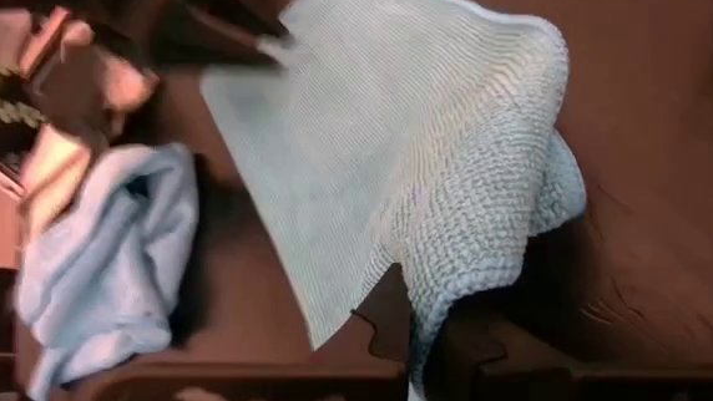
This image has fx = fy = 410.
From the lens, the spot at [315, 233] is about 22 centimeters away.
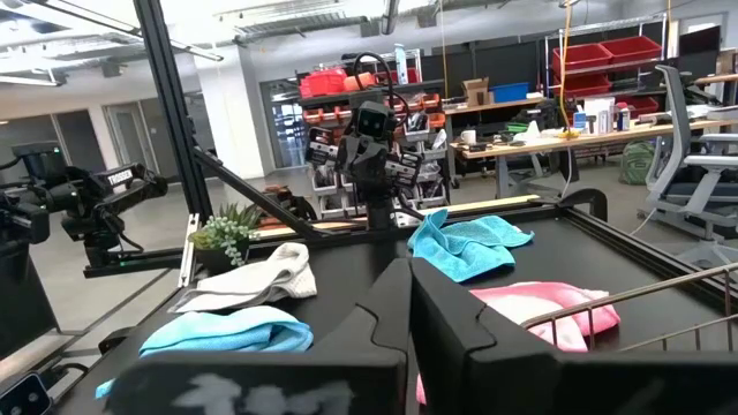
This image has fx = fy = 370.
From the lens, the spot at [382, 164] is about 58 centimeters away.
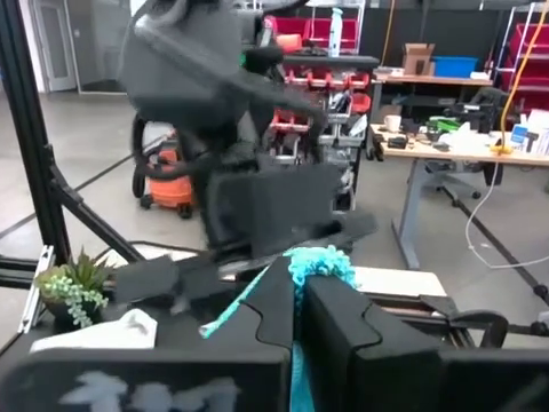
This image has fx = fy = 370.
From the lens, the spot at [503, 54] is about 452 centimeters away.
